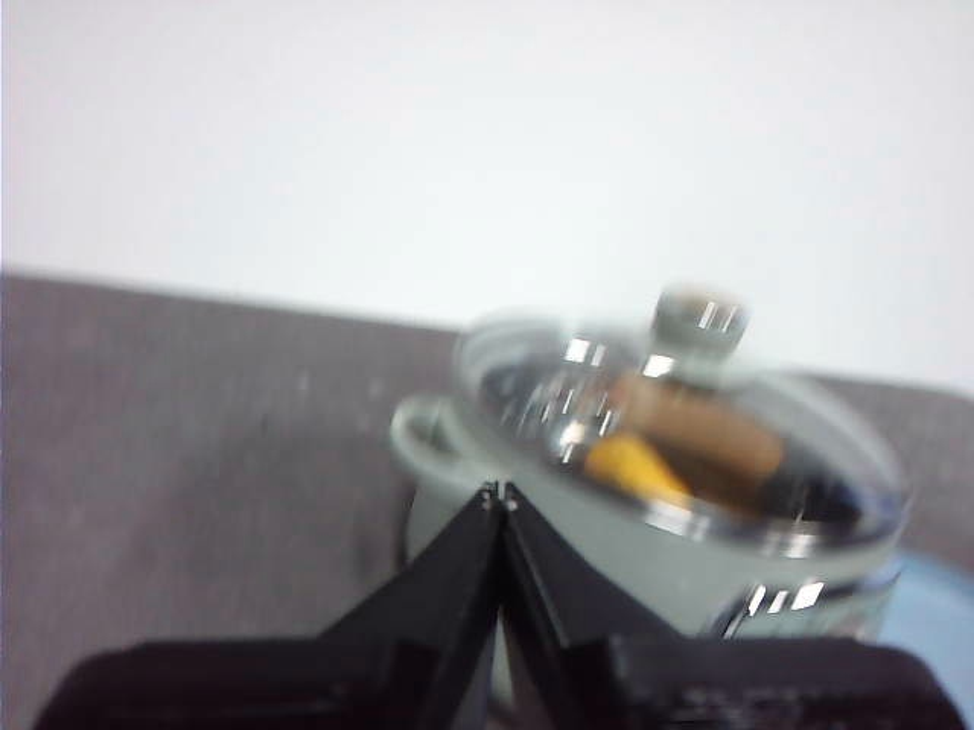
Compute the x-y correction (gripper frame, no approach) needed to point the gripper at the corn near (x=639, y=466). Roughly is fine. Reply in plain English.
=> It's 8 centimeters right and 12 centimeters down.
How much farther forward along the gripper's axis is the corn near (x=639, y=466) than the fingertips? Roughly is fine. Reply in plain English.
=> 23 centimeters or so.
